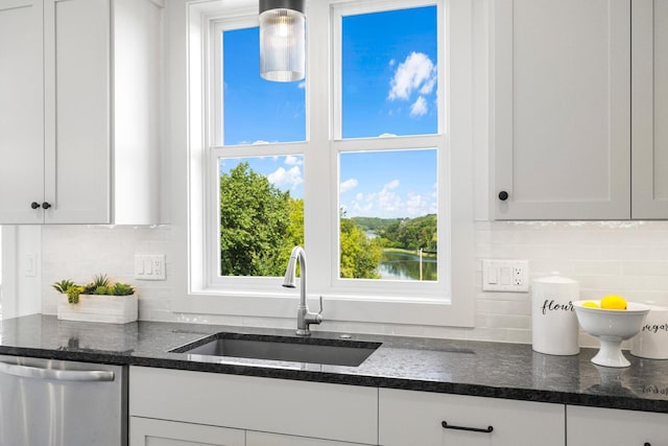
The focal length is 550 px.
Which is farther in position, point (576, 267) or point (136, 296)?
point (136, 296)

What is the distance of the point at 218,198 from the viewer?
107 inches

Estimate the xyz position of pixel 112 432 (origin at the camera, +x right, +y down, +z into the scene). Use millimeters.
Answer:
(-784, 742, 1950)

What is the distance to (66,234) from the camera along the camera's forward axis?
282 cm

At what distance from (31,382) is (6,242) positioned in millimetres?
1182

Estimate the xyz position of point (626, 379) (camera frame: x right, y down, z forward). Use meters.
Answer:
(0.87, 0.47, 1.64)

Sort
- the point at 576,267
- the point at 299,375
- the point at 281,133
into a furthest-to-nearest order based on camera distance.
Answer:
1. the point at 281,133
2. the point at 576,267
3. the point at 299,375

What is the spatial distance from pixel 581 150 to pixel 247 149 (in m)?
1.49

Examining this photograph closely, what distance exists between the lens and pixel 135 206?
2.45 metres

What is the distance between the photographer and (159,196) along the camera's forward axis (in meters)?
2.62

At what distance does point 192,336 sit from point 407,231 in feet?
3.36

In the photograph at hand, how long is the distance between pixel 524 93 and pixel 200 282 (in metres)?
1.69

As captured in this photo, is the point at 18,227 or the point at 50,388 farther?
the point at 18,227

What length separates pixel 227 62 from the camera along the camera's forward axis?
9.01 feet

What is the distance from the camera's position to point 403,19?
2461 millimetres

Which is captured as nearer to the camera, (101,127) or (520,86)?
(520,86)

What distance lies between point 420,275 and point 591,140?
0.92 meters

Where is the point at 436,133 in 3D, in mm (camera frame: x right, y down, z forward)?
(449, -392, 2408)

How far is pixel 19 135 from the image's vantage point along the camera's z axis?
2.42m

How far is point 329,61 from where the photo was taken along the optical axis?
2475 millimetres

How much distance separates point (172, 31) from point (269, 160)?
2.46 feet

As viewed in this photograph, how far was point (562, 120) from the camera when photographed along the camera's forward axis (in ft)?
6.05

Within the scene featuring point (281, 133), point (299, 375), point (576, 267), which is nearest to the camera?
point (299, 375)
